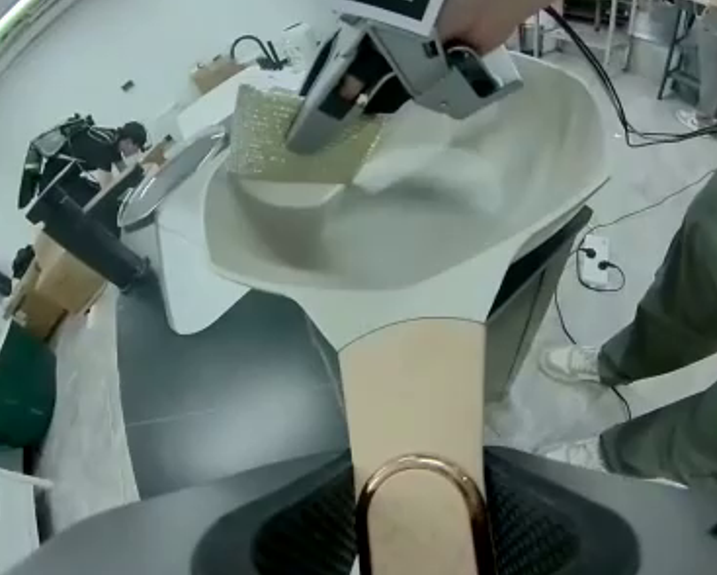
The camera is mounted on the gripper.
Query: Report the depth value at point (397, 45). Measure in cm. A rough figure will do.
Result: 14cm
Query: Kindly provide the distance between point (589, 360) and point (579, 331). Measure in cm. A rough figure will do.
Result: 13cm
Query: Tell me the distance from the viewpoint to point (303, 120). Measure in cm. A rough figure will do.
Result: 20cm
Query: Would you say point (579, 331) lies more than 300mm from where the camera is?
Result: yes
